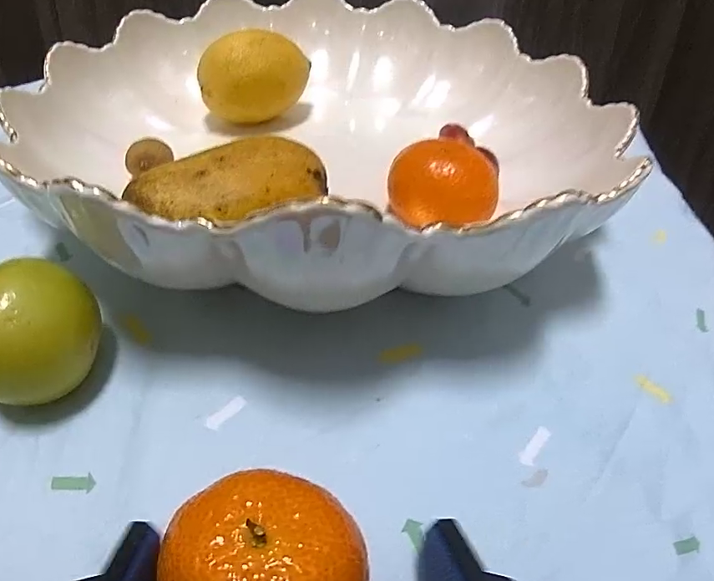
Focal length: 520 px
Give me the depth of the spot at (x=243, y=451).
Approximately 141 millimeters.
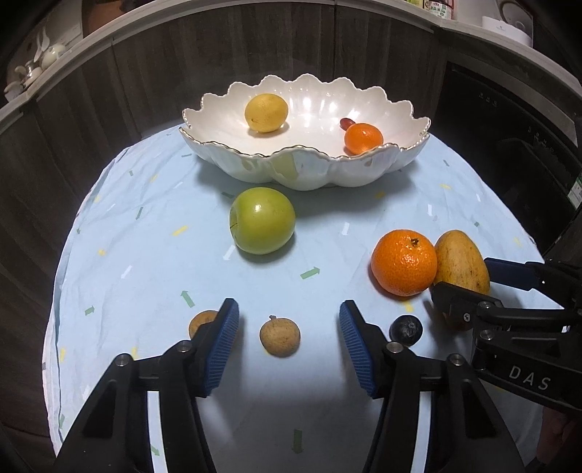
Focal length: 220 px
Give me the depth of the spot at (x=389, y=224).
Approximately 182 millimeters.
